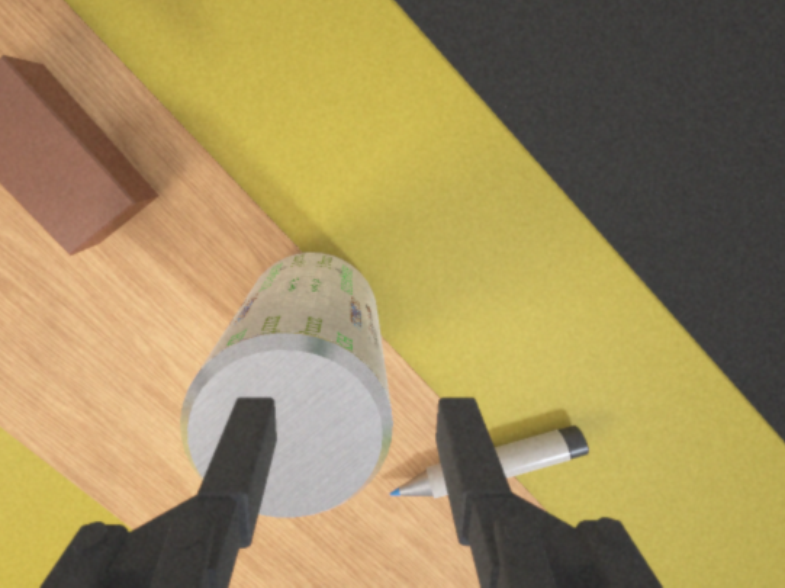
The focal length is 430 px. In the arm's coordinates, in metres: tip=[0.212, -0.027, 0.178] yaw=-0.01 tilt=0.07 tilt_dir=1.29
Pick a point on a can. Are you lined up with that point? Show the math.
Can: pixel (308, 379)
Going straight down, the gripper lands at: (353, 255)
Offset right in the picture ≈ -0.015 m
Offset up in the picture ≈ -0.011 m
Picture right, in the arm's axes = (cos(yaw), sin(yaw)) = (cos(-0.01), sin(-0.01)) = (1.000, -0.010)
Picture up, in the arm's axes = (-sin(yaw), cos(yaw)) = (0.010, 1.000)
Move = offset right × picture right + offset up × picture up = -0.015 × (1.000, -0.010) + (-0.011) × (0.010, 1.000) = (-0.015, -0.011) m
New position = tip + move = (0.212, -0.027) + (-0.015, -0.011) = (0.197, -0.038) m
Distance to move = √((-0.015)² + (-0.011)²) = 0.019 m
Lined up (within 0.02 m)? 0.019 < 0.02, so yes
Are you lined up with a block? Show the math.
Block: pixel (47, 153)
Going straight down, the gripper lands at: (353, 255)
Offset right in the picture ≈ -0.143 m
Offset up in the picture ≈ 0.058 m
Picture right, in the arm's axes = (cos(yaw), sin(yaw)) = (cos(-0.01), sin(-0.01)) = (1.000, -0.010)
Picture up, in the arm's axes = (-sin(yaw), cos(yaw)) = (0.010, 1.000)
Move = offset right × picture right + offset up × picture up = -0.143 × (1.000, -0.010) + 0.058 × (0.010, 1.000) = (-0.142, 0.059) m
New position = tip + move = (0.212, -0.027) + (-0.142, 0.059) = (0.070, 0.032) m
Distance to move = √((-0.142)² + 0.059²) = 0.154 m
Lined up (within 0.02 m)? 0.154 ≥ 0.02, so no
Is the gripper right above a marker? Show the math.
Marker: pixel (511, 459)
Going straight down, the gripper lands at: (353, 255)
Offset right in the picture ≈ 0.098 m
Offset up in the picture ≈ -0.125 m
Picture right, in the arm's axes = (cos(yaw), sin(yaw)) = (cos(-0.01), sin(-0.01)) = (1.000, -0.010)
Picture up, in the arm's axes = (-sin(yaw), cos(yaw)) = (0.010, 1.000)
Move = offset right × picture right + offset up × picture up = 0.098 × (1.000, -0.010) + (-0.125) × (0.010, 1.000) = (0.097, -0.126) m
New position = tip + move = (0.212, -0.027) + (0.097, -0.126) = (0.309, -0.153) m
Distance to move = √(0.097² + (-0.126)²) = 0.159 m
Lined up (within 0.02 m)? 0.159 ≥ 0.02, so no
